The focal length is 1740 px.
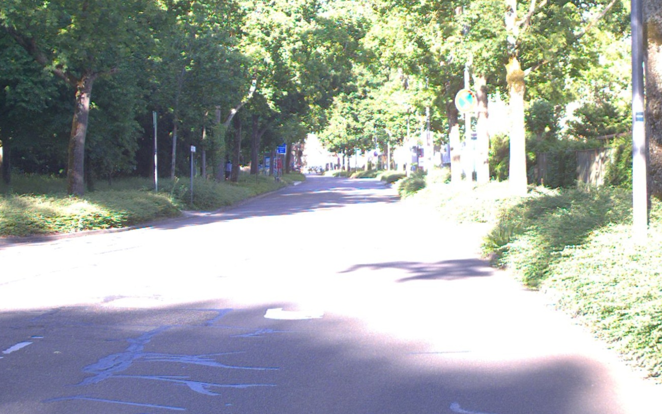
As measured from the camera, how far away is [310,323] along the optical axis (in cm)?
1609

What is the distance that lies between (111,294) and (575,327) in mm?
5884

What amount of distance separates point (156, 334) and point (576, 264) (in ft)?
20.3

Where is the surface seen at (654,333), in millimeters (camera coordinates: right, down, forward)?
(2484, 967, 13385)

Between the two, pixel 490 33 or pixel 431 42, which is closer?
pixel 490 33

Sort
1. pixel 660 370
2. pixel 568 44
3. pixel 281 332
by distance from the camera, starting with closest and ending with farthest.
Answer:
pixel 660 370 → pixel 281 332 → pixel 568 44

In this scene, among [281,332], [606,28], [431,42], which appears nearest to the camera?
[281,332]

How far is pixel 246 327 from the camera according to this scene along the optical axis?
1569 centimetres

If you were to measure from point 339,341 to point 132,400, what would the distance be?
3.87 m

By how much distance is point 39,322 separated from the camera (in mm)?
15831

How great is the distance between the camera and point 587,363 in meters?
12.9

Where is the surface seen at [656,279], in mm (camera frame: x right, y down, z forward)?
(2473, 548, 13250)

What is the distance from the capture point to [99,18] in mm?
45725

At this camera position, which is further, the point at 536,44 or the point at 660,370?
the point at 536,44

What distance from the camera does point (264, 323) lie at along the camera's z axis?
16.1 metres

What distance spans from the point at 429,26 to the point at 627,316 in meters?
42.8

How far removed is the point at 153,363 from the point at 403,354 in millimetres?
1952

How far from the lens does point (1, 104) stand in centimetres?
6668

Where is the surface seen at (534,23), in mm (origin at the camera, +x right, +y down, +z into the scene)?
(4764, -4285, 40841)

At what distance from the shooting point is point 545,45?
41.7m

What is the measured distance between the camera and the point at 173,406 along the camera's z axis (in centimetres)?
1058

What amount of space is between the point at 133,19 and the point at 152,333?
3471cm

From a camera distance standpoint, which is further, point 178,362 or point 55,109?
point 55,109
